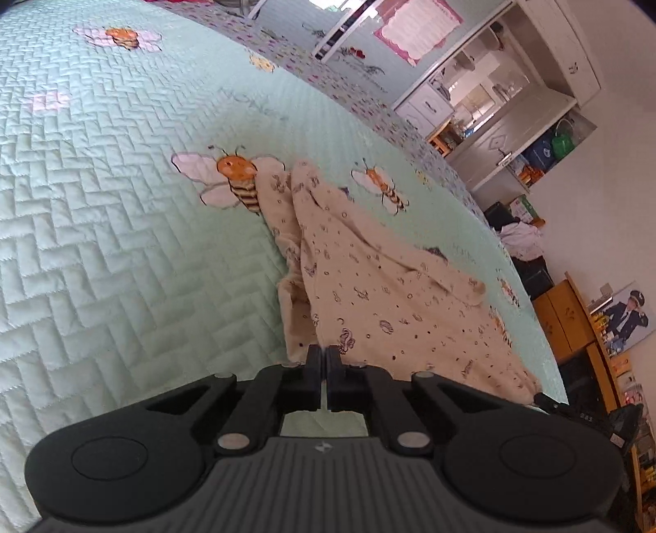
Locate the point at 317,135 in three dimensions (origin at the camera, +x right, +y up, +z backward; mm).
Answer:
(-9, 258, -511)

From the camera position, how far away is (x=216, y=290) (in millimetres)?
206

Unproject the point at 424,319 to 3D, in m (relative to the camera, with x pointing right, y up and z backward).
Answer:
(0.108, -0.044, -0.311)

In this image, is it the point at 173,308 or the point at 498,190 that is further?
the point at 498,190

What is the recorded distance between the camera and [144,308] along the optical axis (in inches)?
6.39

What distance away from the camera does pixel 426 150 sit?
4.333ft

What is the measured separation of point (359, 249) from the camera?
0.32 m

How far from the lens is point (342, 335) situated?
22.3 cm

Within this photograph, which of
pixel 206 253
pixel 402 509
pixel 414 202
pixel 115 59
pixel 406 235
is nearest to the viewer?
pixel 402 509

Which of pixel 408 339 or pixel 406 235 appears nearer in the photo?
pixel 408 339

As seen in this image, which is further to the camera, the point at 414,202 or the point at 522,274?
the point at 522,274

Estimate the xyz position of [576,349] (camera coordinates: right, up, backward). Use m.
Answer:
(1.325, -0.372, -1.151)

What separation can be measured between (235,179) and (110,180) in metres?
0.13

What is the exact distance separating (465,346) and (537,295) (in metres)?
1.58

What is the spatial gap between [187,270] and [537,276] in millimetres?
1779

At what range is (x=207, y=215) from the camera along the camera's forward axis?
9.50 inches

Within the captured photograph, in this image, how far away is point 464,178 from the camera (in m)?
2.79

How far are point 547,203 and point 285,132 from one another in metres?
2.67

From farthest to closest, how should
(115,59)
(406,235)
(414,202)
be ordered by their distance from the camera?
(414,202) > (406,235) > (115,59)

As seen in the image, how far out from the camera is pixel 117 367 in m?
0.13

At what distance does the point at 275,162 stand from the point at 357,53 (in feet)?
7.17

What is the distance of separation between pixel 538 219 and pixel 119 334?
2.77 metres

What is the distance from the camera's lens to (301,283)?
24.9cm
